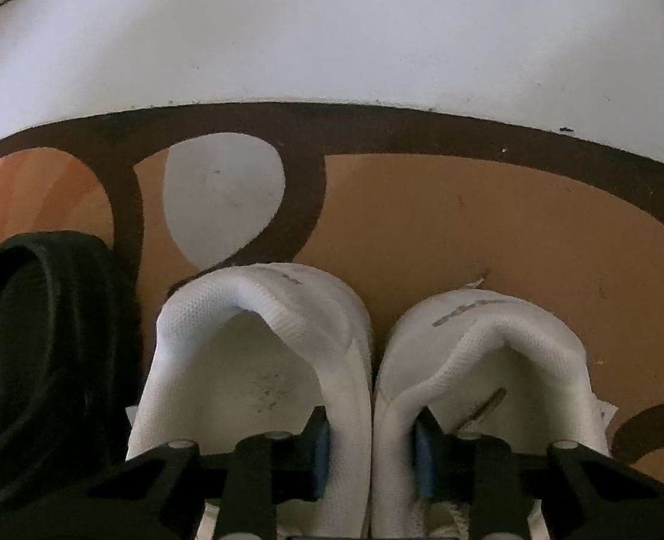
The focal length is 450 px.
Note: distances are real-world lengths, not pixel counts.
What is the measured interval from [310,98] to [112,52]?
174 mm

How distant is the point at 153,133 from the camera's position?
25.3 centimetres

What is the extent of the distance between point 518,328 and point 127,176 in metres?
0.235

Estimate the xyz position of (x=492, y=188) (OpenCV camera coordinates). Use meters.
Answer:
(0.081, -0.043, 0.218)

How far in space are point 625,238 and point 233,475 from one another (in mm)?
221

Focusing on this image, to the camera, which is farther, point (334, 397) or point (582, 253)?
point (582, 253)

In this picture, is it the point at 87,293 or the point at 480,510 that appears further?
the point at 87,293

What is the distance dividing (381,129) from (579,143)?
4.41 inches

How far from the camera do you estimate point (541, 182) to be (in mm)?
215

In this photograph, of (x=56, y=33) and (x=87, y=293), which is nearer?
(x=87, y=293)

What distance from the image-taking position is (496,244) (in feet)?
0.692

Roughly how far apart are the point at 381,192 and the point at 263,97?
0.315ft

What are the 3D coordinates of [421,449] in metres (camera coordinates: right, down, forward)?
(0.021, 0.043, 0.100)

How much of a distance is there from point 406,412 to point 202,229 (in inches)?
6.34

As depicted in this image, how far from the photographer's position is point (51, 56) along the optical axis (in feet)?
0.979

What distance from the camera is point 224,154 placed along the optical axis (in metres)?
0.242

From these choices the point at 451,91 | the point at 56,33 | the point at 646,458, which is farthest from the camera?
the point at 56,33

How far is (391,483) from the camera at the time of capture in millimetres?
110

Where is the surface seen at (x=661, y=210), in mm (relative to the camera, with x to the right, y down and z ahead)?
(182, -38, 201)

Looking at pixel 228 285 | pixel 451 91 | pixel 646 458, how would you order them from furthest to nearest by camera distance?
pixel 451 91 > pixel 646 458 > pixel 228 285

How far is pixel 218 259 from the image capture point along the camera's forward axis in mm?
225

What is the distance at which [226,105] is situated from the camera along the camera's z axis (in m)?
0.251

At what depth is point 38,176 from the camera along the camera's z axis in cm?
26.4
